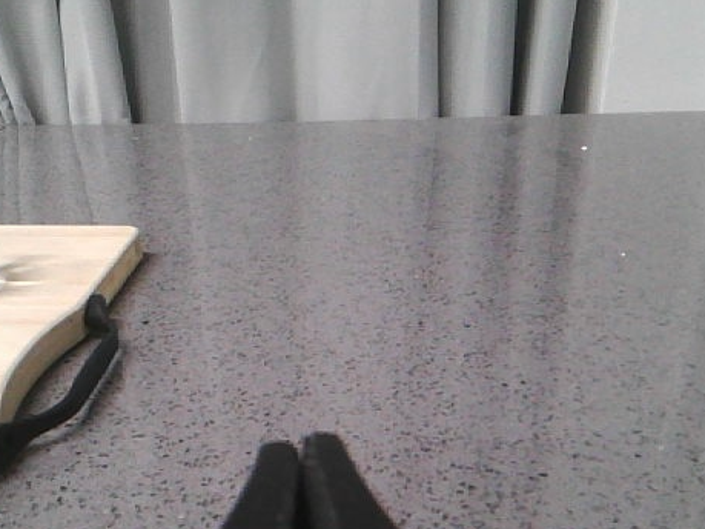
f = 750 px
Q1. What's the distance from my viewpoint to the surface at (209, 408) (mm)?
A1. 280 mm

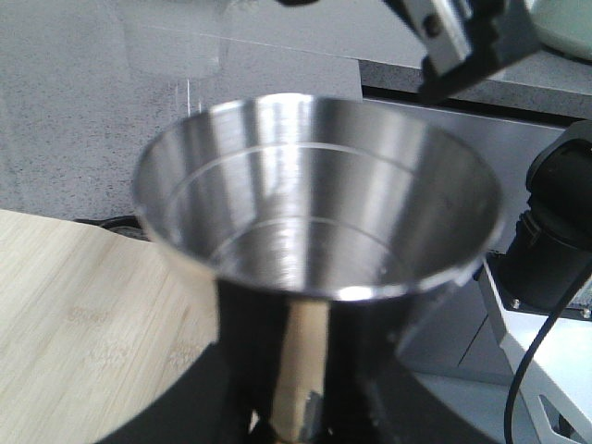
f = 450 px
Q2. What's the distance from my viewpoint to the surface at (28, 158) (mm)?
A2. 386 mm

